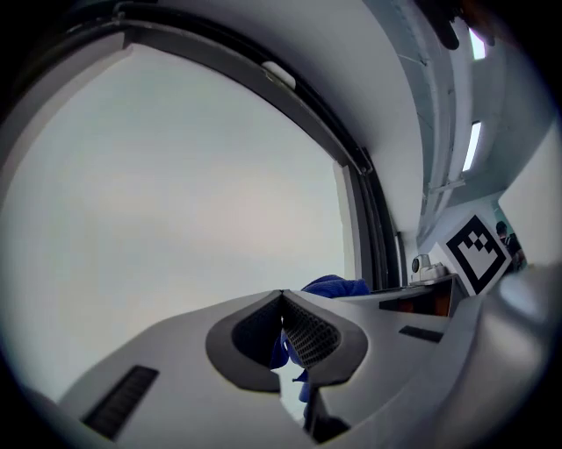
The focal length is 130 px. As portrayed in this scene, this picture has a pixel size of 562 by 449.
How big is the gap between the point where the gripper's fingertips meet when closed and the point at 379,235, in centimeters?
36.9

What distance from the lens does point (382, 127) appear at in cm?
35.6

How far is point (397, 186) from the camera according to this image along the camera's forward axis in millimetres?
653

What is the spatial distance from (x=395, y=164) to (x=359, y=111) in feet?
1.180

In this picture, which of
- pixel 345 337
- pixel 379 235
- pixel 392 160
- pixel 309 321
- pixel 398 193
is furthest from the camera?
pixel 398 193

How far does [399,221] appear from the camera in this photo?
3.659ft

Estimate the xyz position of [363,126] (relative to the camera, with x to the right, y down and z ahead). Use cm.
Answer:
(29.5, -36.0, 37.5)

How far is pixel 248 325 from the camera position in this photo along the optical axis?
64mm

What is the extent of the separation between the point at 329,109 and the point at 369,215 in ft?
1.060

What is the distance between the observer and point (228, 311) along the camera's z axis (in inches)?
2.64

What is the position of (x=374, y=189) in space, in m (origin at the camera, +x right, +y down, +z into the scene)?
(0.323, -0.123, 0.404)

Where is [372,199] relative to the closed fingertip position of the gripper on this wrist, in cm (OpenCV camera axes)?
(28.8, -13.7, 27.2)

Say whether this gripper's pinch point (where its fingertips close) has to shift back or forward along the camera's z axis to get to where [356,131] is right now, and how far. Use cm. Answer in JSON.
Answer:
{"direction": "forward", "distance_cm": 29.0}

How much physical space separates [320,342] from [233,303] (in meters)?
0.060

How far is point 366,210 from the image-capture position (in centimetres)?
38.9

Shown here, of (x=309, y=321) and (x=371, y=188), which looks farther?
(x=371, y=188)

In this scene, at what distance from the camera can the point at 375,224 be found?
36.0 cm

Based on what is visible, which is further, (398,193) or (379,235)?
(398,193)

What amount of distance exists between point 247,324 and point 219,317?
16mm

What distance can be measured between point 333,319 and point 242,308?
0.053 meters

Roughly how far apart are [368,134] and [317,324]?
24.09 inches

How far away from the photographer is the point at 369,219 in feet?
1.229

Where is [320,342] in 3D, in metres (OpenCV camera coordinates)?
(0.022, 0.070, 0.062)

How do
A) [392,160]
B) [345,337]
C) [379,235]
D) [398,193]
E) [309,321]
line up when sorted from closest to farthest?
[345,337] → [309,321] → [379,235] → [392,160] → [398,193]

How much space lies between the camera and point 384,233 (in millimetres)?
353

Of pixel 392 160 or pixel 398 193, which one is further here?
pixel 398 193
